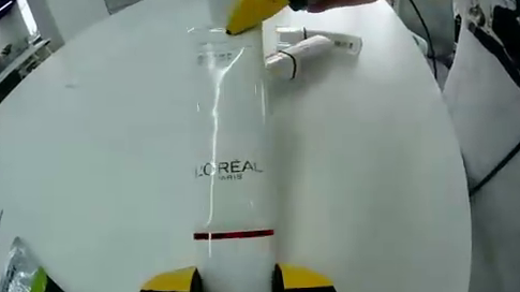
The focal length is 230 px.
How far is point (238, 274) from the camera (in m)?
0.099
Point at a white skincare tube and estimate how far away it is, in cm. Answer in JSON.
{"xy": [233, 174], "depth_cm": 11.5}
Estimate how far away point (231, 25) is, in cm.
13.0
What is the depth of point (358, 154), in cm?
16.3
